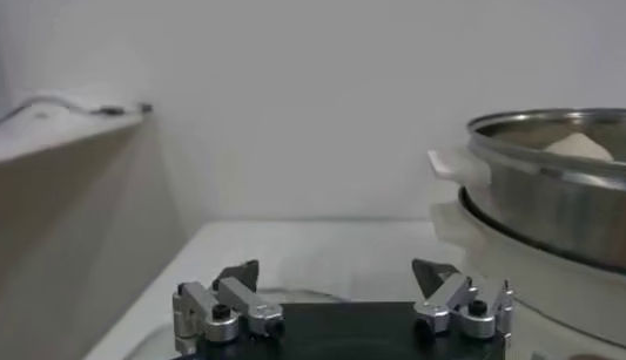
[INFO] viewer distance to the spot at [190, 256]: 61.0 centimetres
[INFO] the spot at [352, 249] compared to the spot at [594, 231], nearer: the spot at [594, 231]
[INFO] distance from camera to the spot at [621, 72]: 59.3 centimetres
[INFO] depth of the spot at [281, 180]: 70.9 centimetres
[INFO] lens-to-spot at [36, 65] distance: 67.9 centimetres
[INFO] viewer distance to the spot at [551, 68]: 60.3 centimetres
